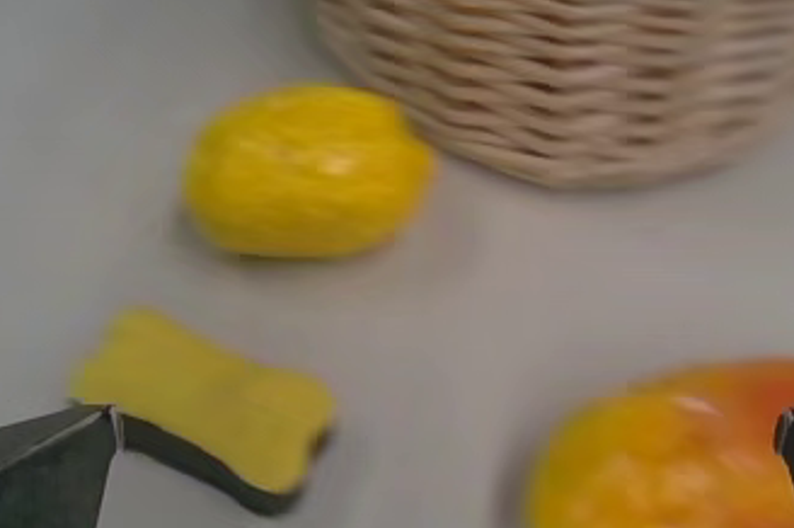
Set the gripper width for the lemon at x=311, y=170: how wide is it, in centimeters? 5.0 centimeters.
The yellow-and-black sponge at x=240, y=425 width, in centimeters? 3.4 centimeters.
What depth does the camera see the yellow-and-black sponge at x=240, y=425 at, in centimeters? 25.4 centimeters.
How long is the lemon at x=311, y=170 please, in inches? 2.9 inches.
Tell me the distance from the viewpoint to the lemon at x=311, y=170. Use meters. 0.274 meters.
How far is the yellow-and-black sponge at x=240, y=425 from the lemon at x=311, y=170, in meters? 0.076 meters.
